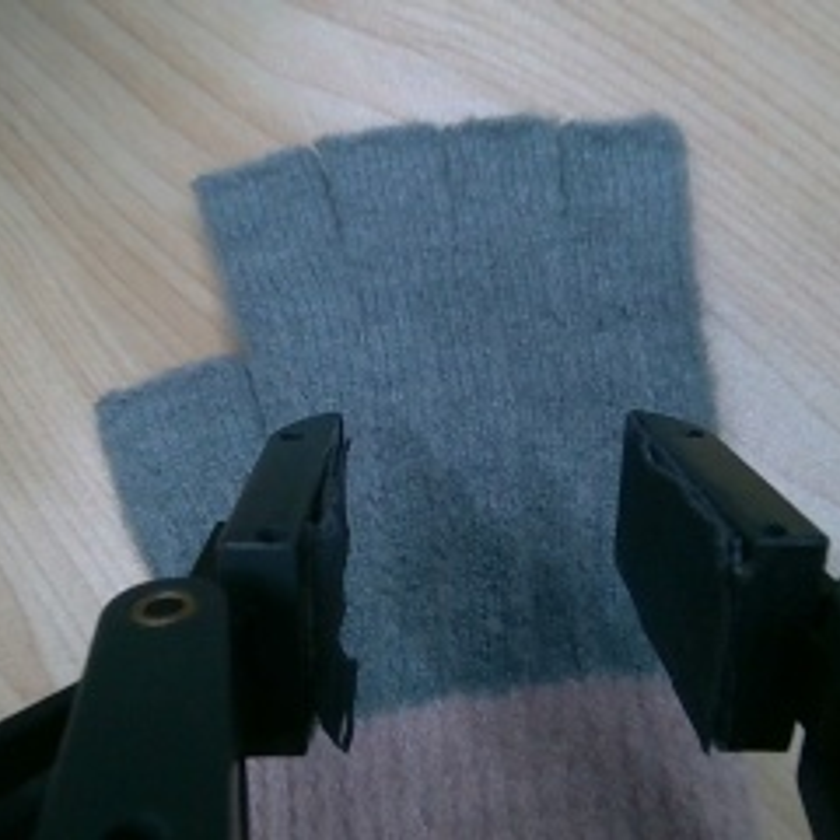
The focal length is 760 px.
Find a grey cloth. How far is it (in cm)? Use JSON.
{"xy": [453, 260], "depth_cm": 14.0}
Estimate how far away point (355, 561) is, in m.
0.12
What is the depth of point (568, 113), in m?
0.15
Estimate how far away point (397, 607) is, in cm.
11.2
